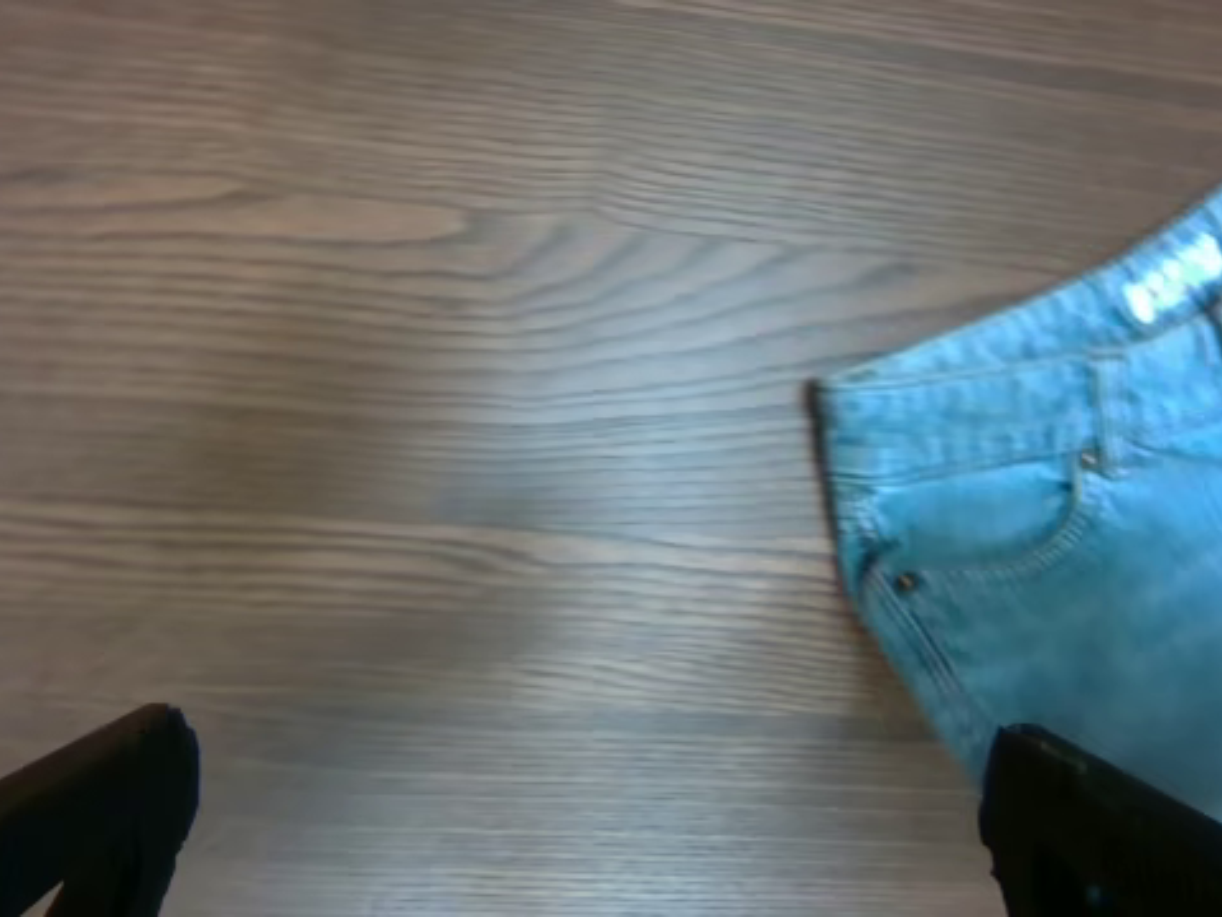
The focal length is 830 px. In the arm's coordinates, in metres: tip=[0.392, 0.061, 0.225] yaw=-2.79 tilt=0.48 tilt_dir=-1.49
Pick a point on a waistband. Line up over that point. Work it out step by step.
Waistband: at (1098, 360)
Where the gripper would land: (512, 547)
Offset right in the image ≈ 0.251 m
Offset up in the image ≈ 0.080 m
Image right, in the arm's axes = (cos(yaw), sin(yaw)) = (cos(-2.79), sin(-2.79)) = (-0.939, -0.344)
Image up, in the arm's axes = (-sin(yaw), cos(yaw)) = (0.344, -0.939)
Move = offset right × image right + offset up × image up = 0.251 × (-0.939, -0.344) + 0.080 × (0.344, -0.939) = (-0.208, -0.161) m
Goal = tip + move = (0.392, 0.061) + (-0.208, -0.161) = (0.184, -0.100) m
Length of the move = √((-0.208)² + (-0.161)²) = 0.263 m
Lined up already (within 0.02 m)? 0.263 ≥ 0.02, so no
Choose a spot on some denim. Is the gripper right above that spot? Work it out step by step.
Denim: at (1116, 462)
Where the gripper would land: (512, 547)
Offset right in the image ≈ 0.261 m
Offset up in the image ≈ 0.037 m
Image right, in the arm's axes = (cos(yaw), sin(yaw)) = (cos(-2.79), sin(-2.79)) = (-0.939, -0.344)
Image up, in the arm's axes = (-sin(yaw), cos(yaw)) = (0.344, -0.939)
Move = offset right × image right + offset up × image up = 0.261 × (-0.939, -0.344) + 0.037 × (0.344, -0.939) = (-0.232, -0.125) m
Goal = tip + move = (0.392, 0.061) + (-0.232, -0.125) = (0.160, -0.064) m
Length of the move = √((-0.232)² + (-0.125)²) = 0.264 m
Lined up (within 0.02 m)? 0.264 ≥ 0.02, so no
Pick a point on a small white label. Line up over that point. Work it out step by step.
Small white label: at (1195, 268)
Where the gripper would land: (512, 547)
Offset right in the image ≈ 0.298 m
Offset up in the image ≈ 0.122 m
Image right, in the arm's axes = (cos(yaw), sin(yaw)) = (cos(-2.79), sin(-2.79)) = (-0.939, -0.344)
Image up, in the arm's axes = (-sin(yaw), cos(yaw)) = (0.344, -0.939)
Move = offset right × image right + offset up × image up = 0.298 × (-0.939, -0.344) + 0.122 × (0.344, -0.939) = (-0.238, -0.217) m
Goal = tip + move = (0.392, 0.061) + (-0.238, -0.217) = (0.154, -0.156) m
Length of the move = √((-0.238)² + (-0.217)²) = 0.322 m
Lined up already (within 0.02 m)? 0.322 ≥ 0.02, so no
